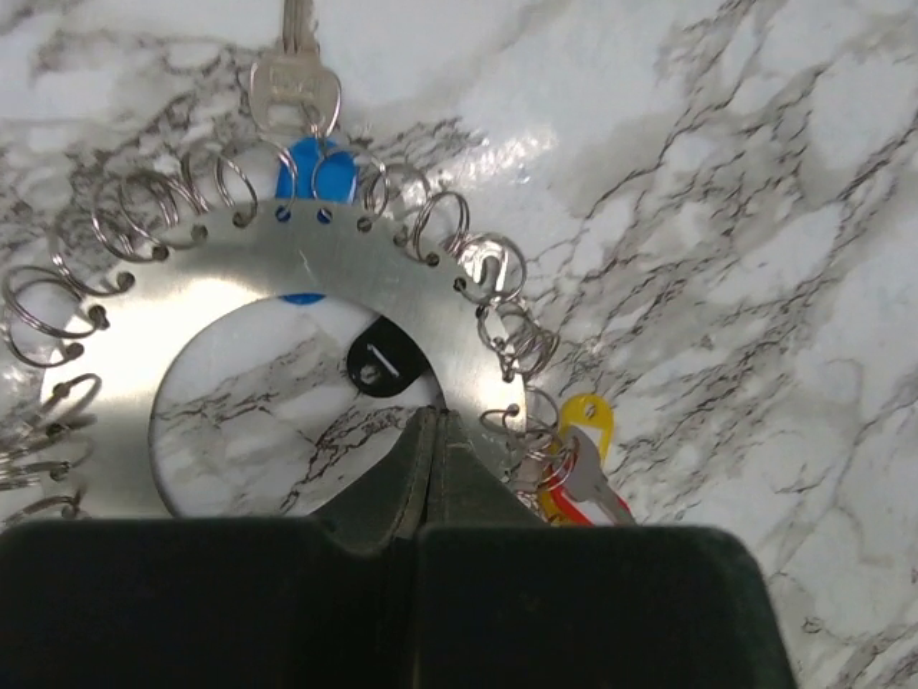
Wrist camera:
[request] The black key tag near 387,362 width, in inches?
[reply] 0.9in
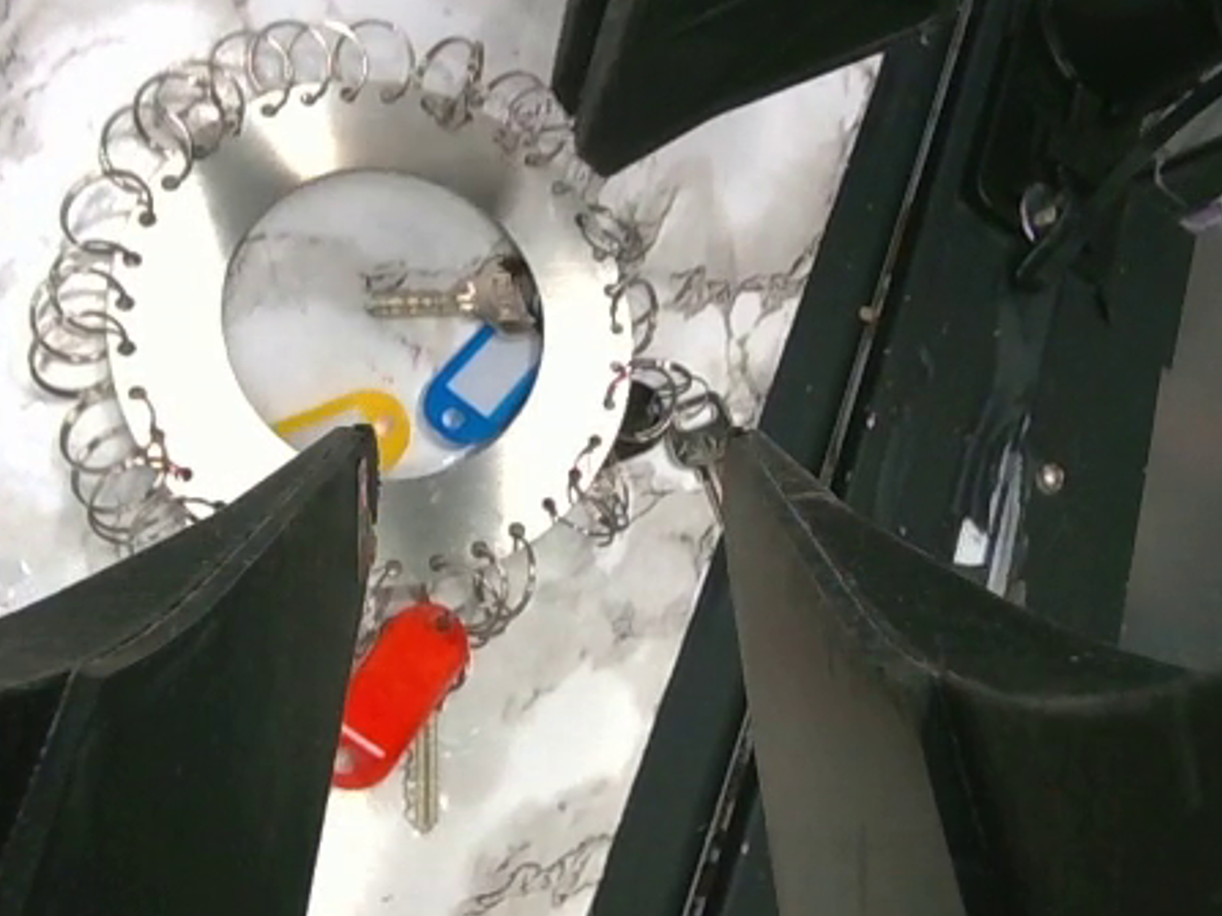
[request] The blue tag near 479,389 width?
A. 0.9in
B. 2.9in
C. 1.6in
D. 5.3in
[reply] A. 0.9in
